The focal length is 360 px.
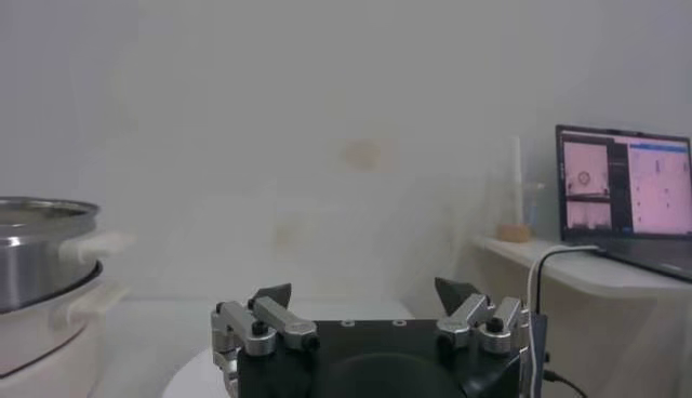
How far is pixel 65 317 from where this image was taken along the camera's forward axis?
345 mm

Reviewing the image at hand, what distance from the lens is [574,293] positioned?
2.808 feet

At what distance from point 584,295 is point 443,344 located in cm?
90.4

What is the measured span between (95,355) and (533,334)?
58.9cm

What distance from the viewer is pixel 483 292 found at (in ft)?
2.797

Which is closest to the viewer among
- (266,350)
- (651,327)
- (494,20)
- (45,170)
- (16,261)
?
(266,350)

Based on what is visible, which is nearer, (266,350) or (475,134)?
(266,350)

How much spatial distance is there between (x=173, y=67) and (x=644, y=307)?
123.2cm

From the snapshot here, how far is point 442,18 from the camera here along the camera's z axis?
76.4cm

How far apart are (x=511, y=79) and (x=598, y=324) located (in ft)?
2.091

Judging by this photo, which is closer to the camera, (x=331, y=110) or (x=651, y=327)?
(x=331, y=110)

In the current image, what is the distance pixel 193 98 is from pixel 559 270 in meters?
0.716

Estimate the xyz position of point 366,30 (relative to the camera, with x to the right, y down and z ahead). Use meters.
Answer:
(0.036, -0.362, 0.738)

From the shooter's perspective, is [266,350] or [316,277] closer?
[266,350]

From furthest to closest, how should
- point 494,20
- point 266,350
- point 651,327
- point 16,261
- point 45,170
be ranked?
point 651,327 → point 494,20 → point 45,170 → point 16,261 → point 266,350

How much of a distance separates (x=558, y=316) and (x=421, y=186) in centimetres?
46.9

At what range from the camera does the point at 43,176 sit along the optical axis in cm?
67.8

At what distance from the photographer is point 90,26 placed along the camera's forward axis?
66.7 centimetres

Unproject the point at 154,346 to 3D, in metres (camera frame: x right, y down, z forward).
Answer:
(-0.297, 0.215, 0.539)

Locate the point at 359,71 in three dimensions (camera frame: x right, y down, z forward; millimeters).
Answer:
(22, -279, 743)

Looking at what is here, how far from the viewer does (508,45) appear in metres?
0.799

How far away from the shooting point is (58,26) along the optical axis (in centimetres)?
66.5

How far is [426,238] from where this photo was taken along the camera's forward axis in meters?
0.811
